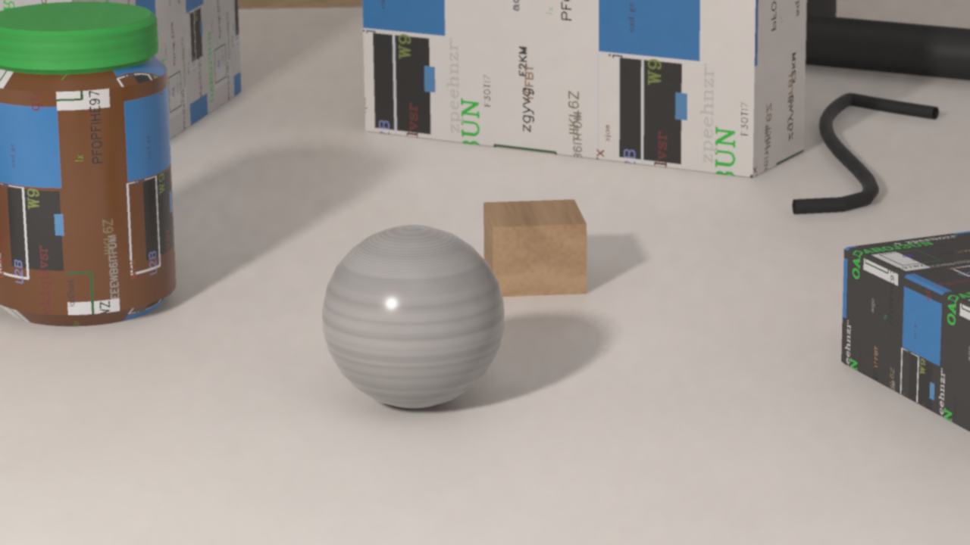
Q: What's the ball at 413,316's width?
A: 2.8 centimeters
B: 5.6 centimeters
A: B
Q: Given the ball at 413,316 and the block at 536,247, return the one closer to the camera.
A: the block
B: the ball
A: B
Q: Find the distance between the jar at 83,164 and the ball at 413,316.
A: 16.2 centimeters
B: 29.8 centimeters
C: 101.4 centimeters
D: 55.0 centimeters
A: A
